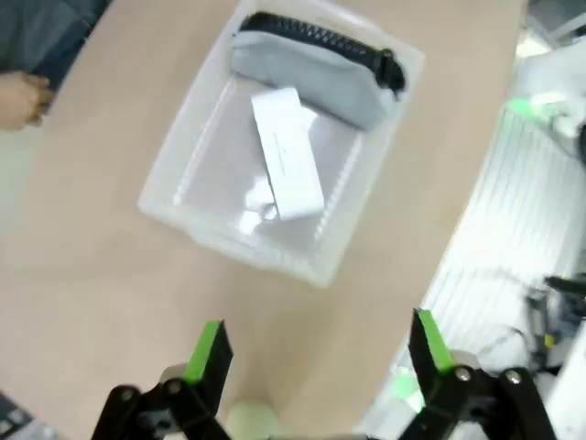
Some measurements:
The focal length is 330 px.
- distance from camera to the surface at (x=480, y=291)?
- 0.609 metres
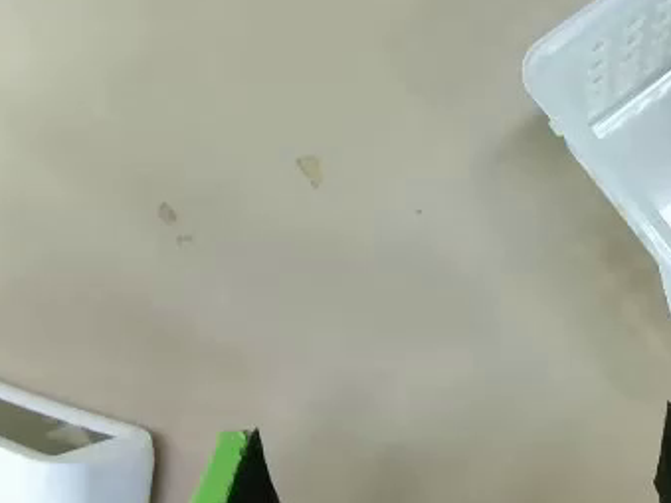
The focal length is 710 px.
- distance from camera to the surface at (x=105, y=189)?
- 0.285 metres
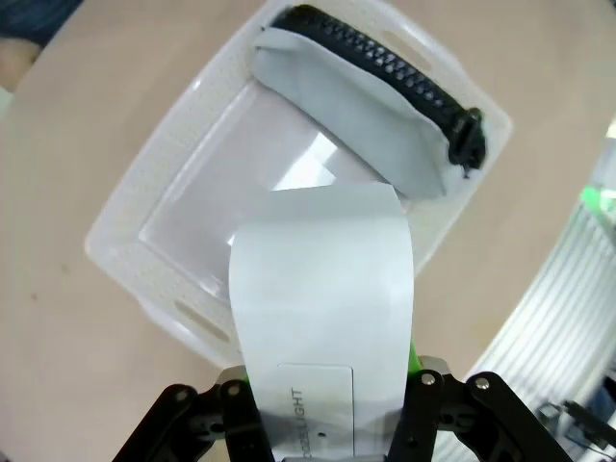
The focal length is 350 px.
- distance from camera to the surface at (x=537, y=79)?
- 0.329 metres
